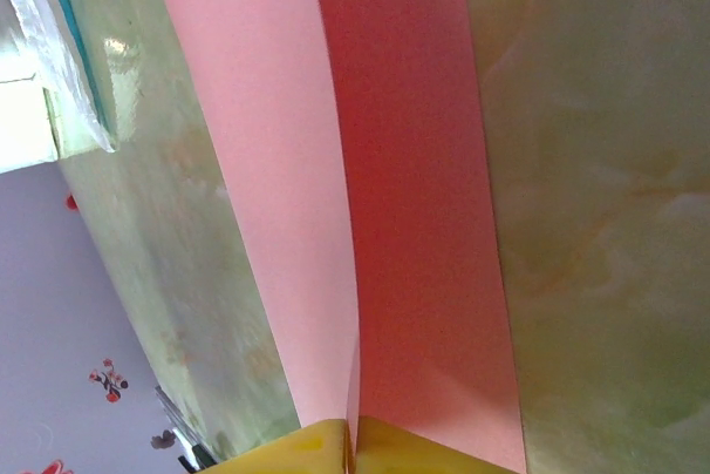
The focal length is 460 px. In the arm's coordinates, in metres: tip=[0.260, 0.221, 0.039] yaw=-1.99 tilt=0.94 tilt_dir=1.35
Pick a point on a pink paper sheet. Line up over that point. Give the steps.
Pink paper sheet: at (437, 370)
Where the gripper would land: (413, 392)
Offset right in the picture: about 0.002 m
Offset up in the picture: about 0.006 m
Picture right, in the arm's axes = (cos(yaw), sin(yaw)) = (cos(-1.99), sin(-1.99)) = (-0.407, -0.913)
Picture up, in the arm's axes = (-sin(yaw), cos(yaw)) = (0.913, -0.407)
Move = offset right * picture right + offset up * picture up = 0.002 * (-0.407, -0.913) + 0.006 * (0.913, -0.407) = (0.005, -0.004) m
New position = tip + move = (0.260, 0.221) + (0.005, -0.004) = (0.265, 0.217) m
Distance to move = sqrt(0.005^2 + (-0.004)^2) = 0.006 m
Lined up before moving (within 0.02 m)? 0.006 < 0.02, so yes
